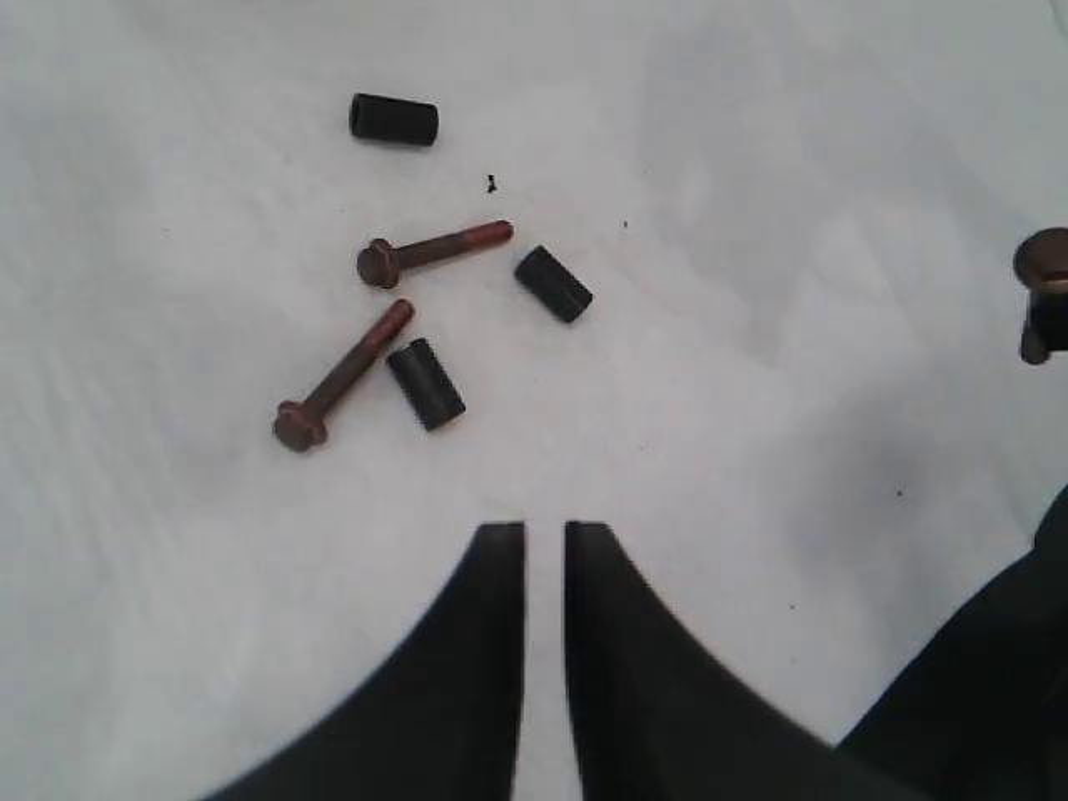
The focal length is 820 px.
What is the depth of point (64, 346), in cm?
26.9
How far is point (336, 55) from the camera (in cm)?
34.7
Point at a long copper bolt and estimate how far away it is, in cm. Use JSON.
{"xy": [297, 424], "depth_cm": 28.2}
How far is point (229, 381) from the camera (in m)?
0.290
